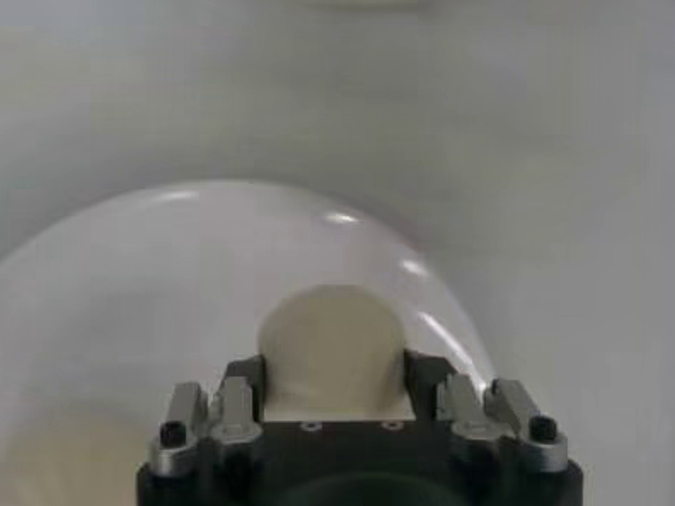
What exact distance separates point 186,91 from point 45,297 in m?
0.125

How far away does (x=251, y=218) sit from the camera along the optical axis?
0.915 ft

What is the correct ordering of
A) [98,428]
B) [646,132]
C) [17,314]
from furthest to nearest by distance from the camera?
[646,132] → [98,428] → [17,314]

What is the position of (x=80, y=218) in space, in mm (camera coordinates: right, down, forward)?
(-116, -15, 247)

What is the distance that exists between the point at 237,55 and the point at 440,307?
0.176 meters

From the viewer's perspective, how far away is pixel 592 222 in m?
0.377

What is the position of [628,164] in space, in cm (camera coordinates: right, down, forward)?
(19.7, -6.0, 38.7)

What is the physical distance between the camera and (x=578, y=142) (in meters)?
0.373

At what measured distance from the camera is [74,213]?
27.2cm

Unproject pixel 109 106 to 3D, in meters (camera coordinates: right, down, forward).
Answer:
(-0.116, -0.074, 0.278)

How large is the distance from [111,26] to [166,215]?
0.342ft

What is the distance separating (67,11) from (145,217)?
114 mm

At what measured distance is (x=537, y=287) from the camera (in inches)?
14.30

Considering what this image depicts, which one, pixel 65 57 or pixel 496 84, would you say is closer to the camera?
pixel 65 57

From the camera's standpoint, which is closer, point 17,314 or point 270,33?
point 17,314

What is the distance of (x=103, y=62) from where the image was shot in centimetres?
27.7

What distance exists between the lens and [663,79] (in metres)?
0.397

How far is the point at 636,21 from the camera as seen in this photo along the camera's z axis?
389 mm

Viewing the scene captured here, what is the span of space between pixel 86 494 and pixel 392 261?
18.8cm

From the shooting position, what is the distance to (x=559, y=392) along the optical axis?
370 mm

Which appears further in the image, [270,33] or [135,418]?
[270,33]

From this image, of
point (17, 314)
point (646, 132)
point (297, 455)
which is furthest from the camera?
point (646, 132)
